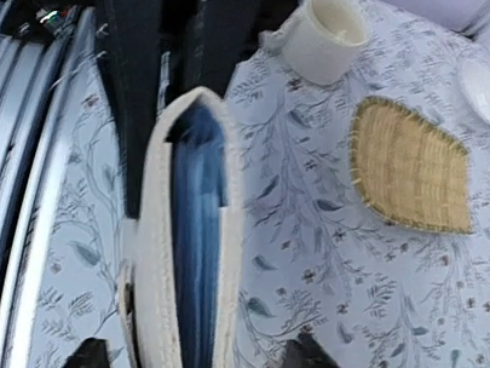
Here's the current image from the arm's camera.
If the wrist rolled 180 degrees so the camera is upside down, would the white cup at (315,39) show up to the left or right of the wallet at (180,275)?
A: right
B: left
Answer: B
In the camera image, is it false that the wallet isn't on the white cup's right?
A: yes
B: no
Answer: B
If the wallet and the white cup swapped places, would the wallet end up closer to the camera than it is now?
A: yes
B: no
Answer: B
